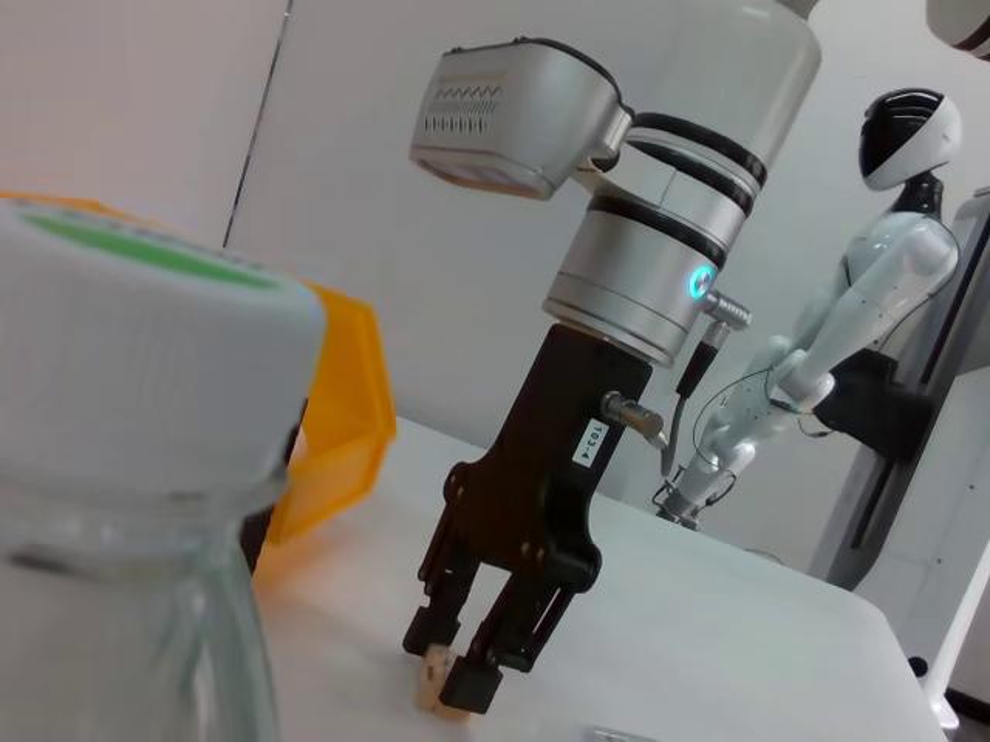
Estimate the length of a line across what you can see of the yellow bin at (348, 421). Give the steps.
Actual size ~ 11.6 cm
Edges: (326, 518), (357, 302)
Size in pixels = sqrt((357 - 326)**2 + (518 - 302)**2) = 218 px
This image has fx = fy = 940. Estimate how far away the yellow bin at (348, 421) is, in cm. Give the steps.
Depth = focal length * actual size / size in pixels = 940 * 11.6 / 218 = 50.0 cm
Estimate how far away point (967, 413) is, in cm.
180.7
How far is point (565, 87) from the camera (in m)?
0.311
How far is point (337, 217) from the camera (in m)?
0.809
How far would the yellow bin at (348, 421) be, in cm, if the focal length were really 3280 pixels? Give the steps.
Depth = focal length * actual size / size in pixels = 3280 * 11.6 / 218 = 174.5 cm
